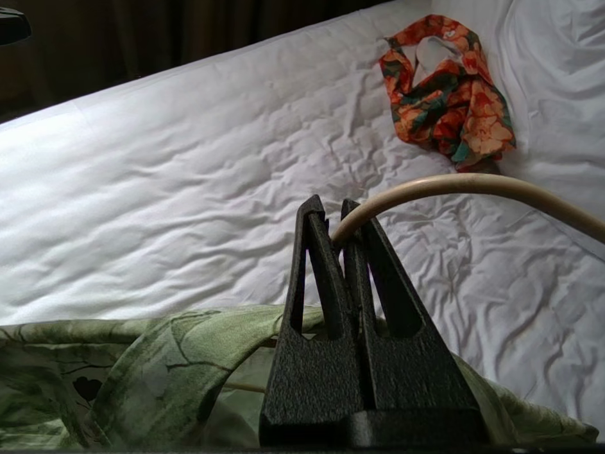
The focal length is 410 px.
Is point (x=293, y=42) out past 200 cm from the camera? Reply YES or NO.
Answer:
NO
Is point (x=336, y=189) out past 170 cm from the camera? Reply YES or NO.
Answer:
NO
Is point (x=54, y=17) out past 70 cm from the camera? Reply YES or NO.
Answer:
YES
